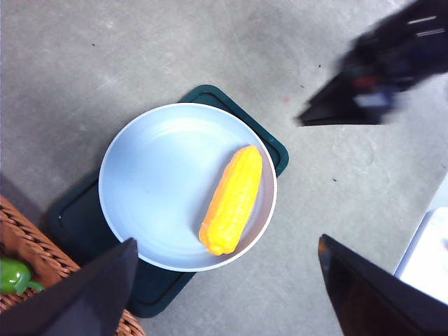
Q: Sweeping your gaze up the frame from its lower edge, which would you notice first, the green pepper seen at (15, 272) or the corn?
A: The green pepper.
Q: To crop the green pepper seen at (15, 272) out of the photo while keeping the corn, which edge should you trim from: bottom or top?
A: Bottom.
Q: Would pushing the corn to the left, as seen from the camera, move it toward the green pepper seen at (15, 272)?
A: Yes.
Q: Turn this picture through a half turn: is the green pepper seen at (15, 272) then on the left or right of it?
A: Right.
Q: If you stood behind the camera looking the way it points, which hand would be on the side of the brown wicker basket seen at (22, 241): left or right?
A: Left.
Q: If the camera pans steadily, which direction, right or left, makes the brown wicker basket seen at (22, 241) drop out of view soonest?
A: Right.
